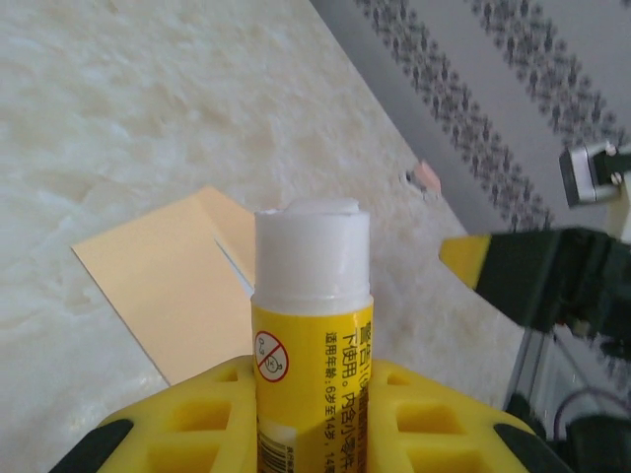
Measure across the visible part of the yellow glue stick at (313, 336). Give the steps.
Actual size ≈ 2.3 cm
Opposite edges: (253, 336), (371, 336)
Apparent size = 371 − 253 = 118 px
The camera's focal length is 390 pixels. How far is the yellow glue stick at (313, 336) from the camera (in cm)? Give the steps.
Depth = focal length × actual size ÷ apparent size = 390 × 2.3 ÷ 118 = 7.6 cm
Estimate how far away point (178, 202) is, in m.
0.333
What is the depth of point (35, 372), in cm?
22.6
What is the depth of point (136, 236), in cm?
29.7
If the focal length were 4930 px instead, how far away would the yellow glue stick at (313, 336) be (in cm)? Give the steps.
Depth = focal length × actual size ÷ apparent size = 4930 × 2.3 ÷ 118 = 96.1 cm
